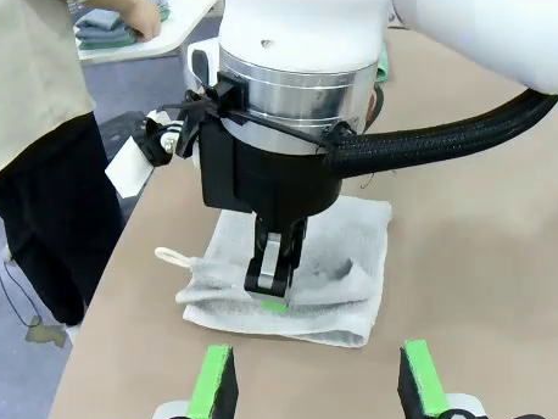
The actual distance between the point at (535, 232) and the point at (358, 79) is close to fourteen inches.
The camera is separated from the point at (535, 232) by seventeen inches.
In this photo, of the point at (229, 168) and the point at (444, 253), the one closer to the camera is the point at (229, 168).
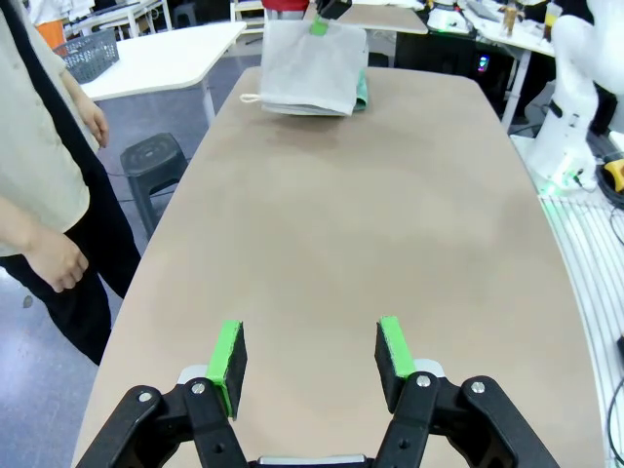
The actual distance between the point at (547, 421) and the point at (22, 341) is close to seventy-seven inches.
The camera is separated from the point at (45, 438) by thirty-nine inches.
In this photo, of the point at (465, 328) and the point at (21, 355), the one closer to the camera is the point at (465, 328).
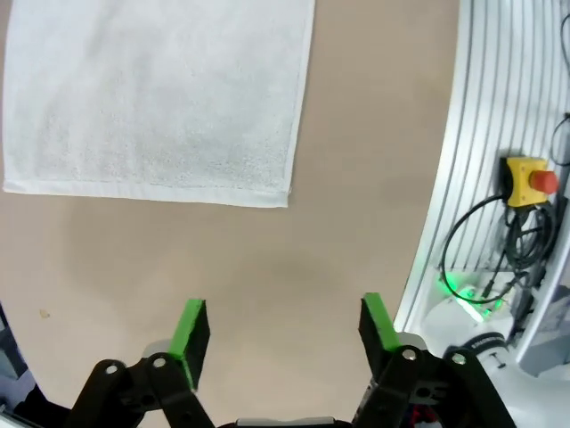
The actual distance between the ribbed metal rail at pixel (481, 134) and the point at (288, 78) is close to fourteen inches.
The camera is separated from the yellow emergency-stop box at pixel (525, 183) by sixteen inches.
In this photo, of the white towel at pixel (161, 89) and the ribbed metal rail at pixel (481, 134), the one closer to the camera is the white towel.
